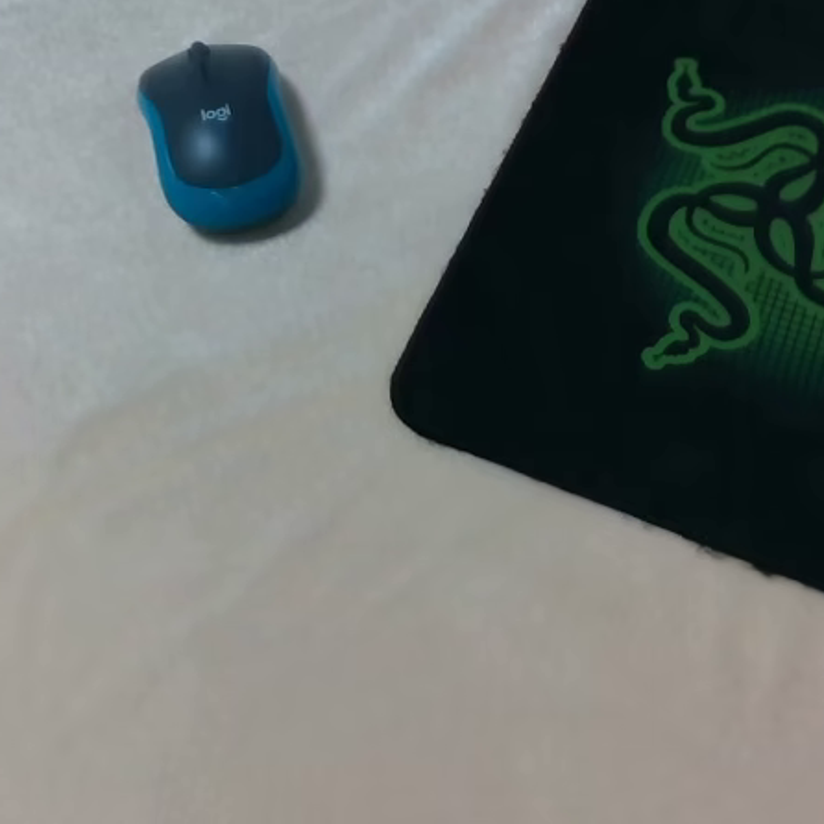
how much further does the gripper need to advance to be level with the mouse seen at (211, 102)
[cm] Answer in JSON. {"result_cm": 32.5}
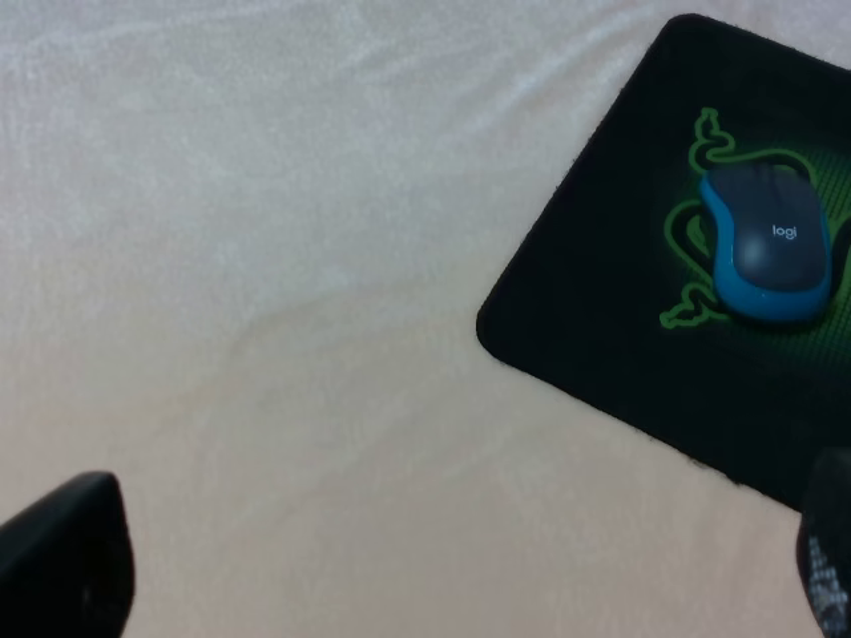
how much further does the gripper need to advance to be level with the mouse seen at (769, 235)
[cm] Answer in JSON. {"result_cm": 25.6}
